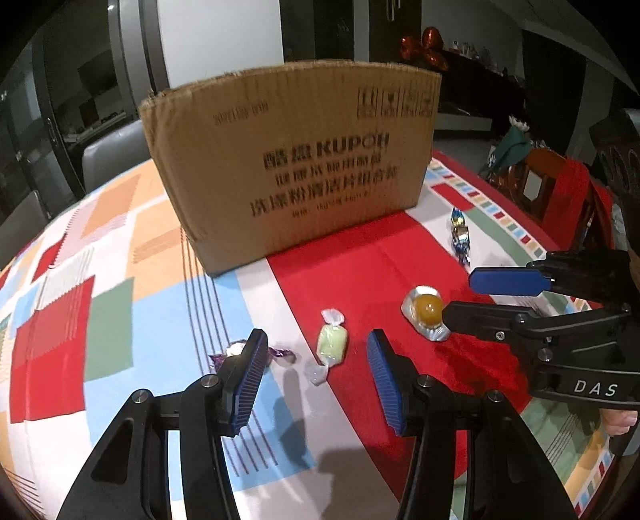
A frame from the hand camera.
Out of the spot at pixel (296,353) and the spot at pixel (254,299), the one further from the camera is the spot at pixel (254,299).
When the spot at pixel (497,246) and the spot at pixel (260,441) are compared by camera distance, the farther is the spot at pixel (497,246).
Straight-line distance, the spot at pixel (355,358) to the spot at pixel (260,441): 8 centimetres.
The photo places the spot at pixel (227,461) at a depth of 11 centimetres.
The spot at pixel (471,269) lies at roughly 20 centimetres from the camera.
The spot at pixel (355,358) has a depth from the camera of 16 centimetres.
